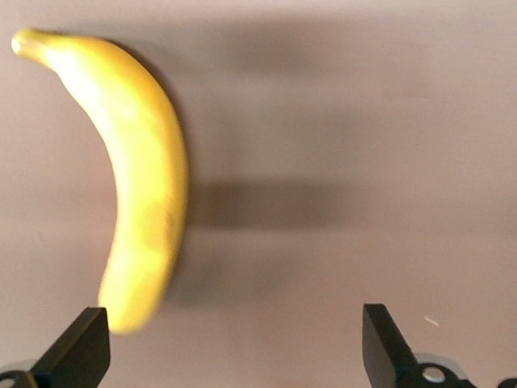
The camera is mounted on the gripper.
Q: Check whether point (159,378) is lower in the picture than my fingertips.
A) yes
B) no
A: A) yes
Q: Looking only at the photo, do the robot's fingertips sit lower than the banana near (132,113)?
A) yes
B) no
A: A) yes
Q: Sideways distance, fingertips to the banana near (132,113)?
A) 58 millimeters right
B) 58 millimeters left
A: B) 58 millimeters left
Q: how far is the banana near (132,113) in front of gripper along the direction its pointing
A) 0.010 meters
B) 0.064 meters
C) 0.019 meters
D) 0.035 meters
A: B) 0.064 meters
